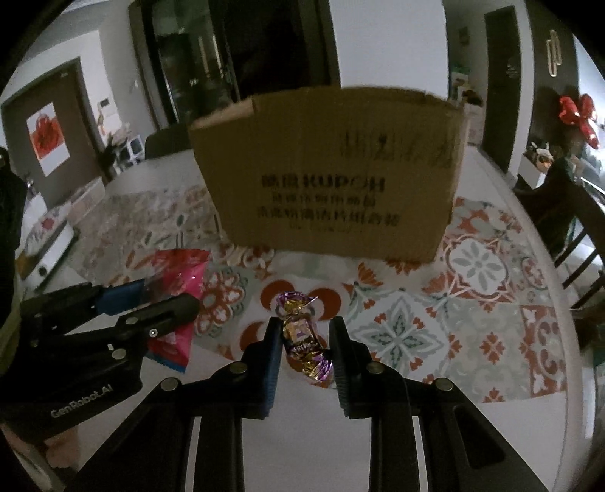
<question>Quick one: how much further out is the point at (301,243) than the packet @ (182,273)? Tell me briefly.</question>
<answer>About 0.111 metres.</answer>
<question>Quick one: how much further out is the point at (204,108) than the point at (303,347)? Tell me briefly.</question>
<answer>About 1.282 metres.</answer>
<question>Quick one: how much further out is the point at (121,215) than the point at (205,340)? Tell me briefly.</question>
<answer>About 0.242 metres.</answer>
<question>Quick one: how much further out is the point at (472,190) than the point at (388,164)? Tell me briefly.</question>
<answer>About 0.151 metres.</answer>
